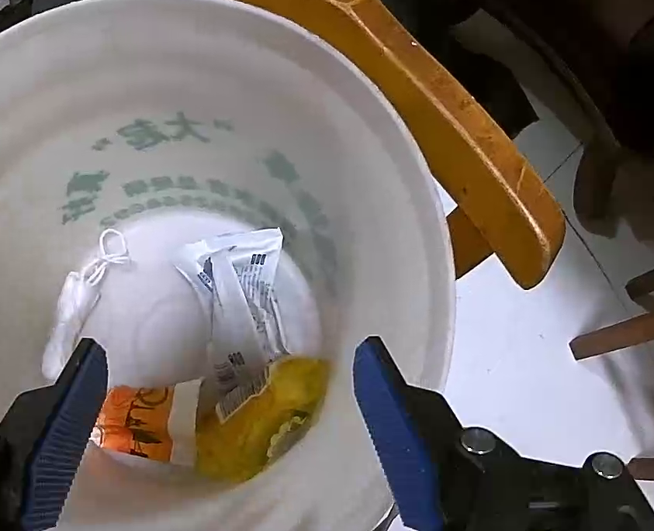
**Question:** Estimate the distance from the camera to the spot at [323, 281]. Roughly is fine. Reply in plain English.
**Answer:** The spot at [323, 281] sits 320 millimeters from the camera.

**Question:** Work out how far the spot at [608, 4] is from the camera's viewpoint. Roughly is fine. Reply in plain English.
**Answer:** The spot at [608, 4] appears at a camera distance of 671 millimeters.

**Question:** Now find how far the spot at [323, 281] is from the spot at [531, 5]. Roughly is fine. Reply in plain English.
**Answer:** In the real scene, the spot at [531, 5] and the spot at [323, 281] are separated by 772 millimeters, point to point.

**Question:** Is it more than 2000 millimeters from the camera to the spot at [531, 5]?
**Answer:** Nope

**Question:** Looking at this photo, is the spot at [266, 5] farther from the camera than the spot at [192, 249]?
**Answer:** Nope

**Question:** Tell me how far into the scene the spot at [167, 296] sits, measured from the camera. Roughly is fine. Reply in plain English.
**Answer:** The spot at [167, 296] appears at a camera distance of 356 millimeters.

